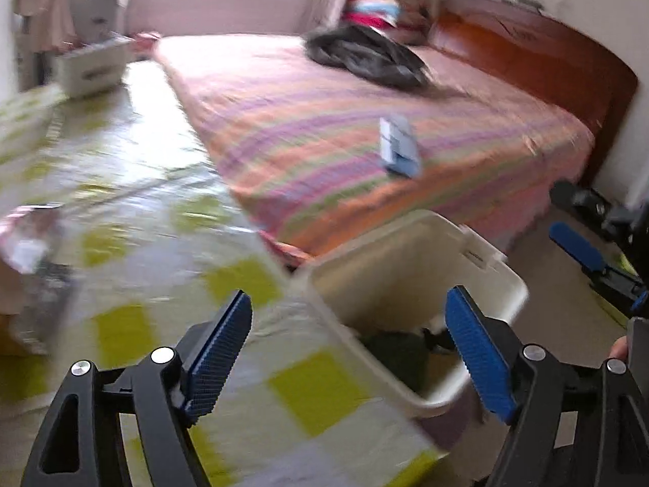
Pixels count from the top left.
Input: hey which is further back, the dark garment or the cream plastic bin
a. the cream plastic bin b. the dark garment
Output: b.
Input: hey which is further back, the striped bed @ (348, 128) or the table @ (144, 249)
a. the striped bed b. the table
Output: a.
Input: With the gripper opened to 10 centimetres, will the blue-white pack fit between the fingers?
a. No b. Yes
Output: b.
